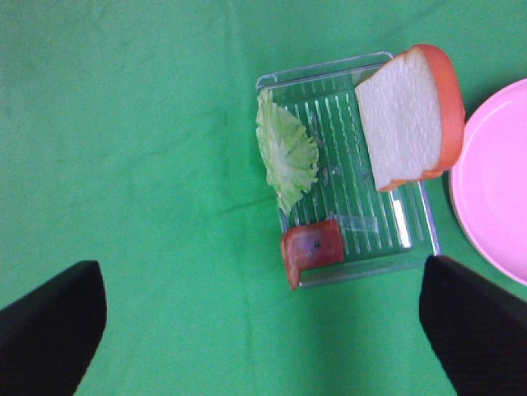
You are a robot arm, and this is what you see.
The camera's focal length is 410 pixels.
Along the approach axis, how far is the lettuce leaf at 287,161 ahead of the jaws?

approximately 0.285 m

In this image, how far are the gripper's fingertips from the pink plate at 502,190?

approximately 0.372 m

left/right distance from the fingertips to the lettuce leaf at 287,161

0.030 m to the right

